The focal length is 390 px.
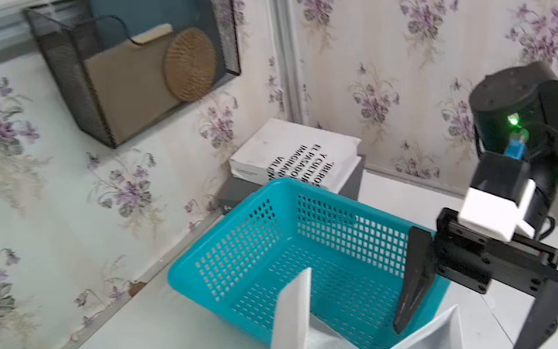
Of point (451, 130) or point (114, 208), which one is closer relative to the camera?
point (114, 208)

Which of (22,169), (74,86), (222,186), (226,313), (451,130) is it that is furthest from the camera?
(222,186)

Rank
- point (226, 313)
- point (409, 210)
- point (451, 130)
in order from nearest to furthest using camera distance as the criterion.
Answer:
point (226, 313) → point (409, 210) → point (451, 130)

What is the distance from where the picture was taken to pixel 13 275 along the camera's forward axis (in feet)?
2.02

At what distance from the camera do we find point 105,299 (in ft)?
2.37

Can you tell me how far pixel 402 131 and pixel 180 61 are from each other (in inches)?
19.28

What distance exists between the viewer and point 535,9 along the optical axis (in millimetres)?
625

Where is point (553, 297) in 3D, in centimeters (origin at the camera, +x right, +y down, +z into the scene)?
(19.3, 8.0, 23.6)

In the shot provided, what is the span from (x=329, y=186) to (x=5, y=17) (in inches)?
18.15

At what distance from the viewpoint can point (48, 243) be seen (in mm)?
646

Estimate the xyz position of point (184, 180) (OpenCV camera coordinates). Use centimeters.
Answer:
(-16.7, 1.7, 82.5)

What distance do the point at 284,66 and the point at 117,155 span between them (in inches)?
17.12

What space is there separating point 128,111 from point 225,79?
18.8 cm

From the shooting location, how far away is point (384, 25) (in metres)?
0.81

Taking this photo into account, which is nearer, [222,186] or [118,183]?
[118,183]

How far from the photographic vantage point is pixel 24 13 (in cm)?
54.0

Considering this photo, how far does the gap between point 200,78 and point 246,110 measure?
24.6 centimetres

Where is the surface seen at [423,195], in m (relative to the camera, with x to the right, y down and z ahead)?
(0.302, 0.039, 0.783)

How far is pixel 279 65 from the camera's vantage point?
985 millimetres

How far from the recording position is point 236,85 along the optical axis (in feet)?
2.92

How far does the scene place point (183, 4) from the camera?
635 mm

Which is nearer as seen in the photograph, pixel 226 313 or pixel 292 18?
pixel 226 313

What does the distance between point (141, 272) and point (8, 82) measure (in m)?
0.33
